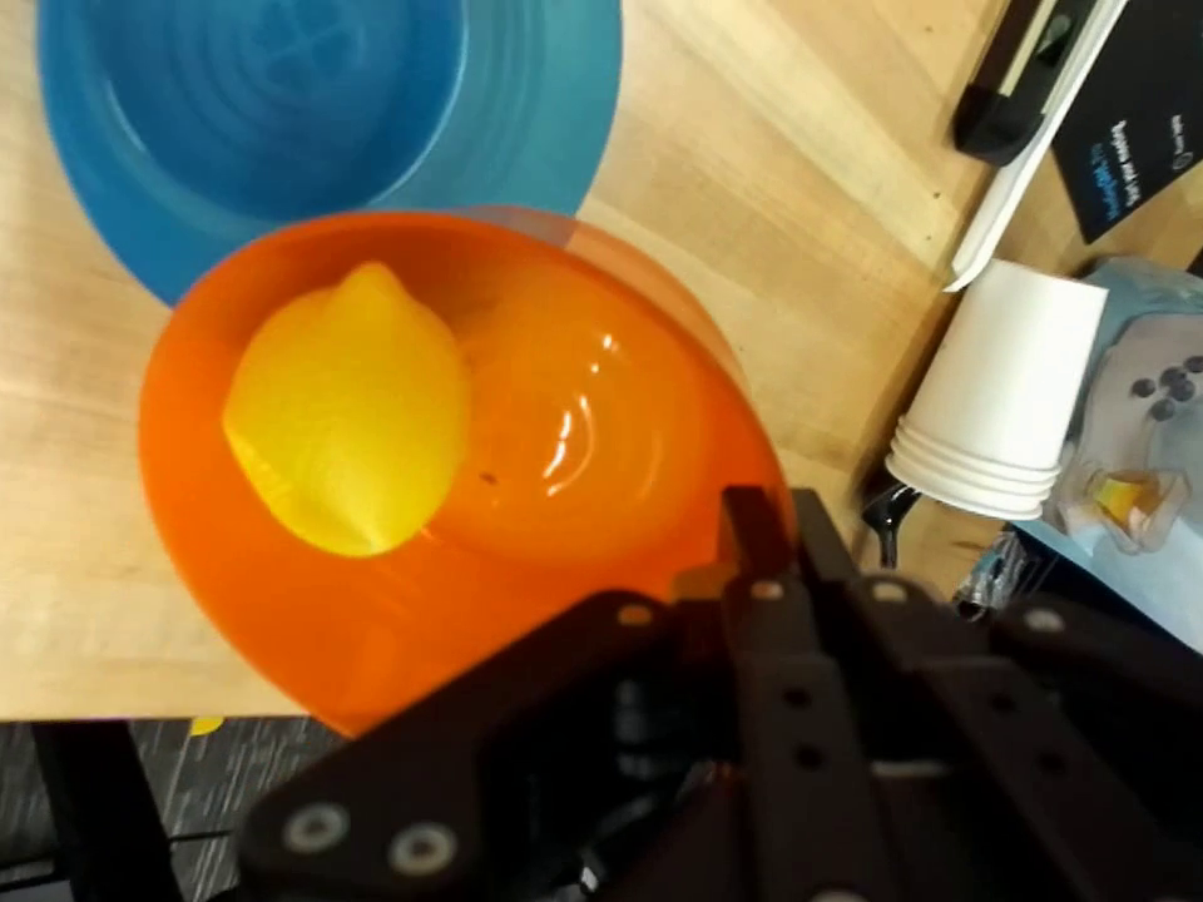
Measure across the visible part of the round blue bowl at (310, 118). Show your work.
Actual span: about 13.1 cm
Edge pixels: (58, 152), (603, 152)
Apparent span = 603 - 58 = 545 px
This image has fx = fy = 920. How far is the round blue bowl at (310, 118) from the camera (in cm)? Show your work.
Depth = focal length * actual span / apparent span = 920 * 13.1 / 545 = 22.1 cm
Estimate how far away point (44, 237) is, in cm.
20.0
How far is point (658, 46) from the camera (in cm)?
28.0
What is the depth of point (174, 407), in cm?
16.4
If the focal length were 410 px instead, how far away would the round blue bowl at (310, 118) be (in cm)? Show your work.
Depth = focal length * actual span / apparent span = 410 * 13.1 / 545 = 9.9 cm
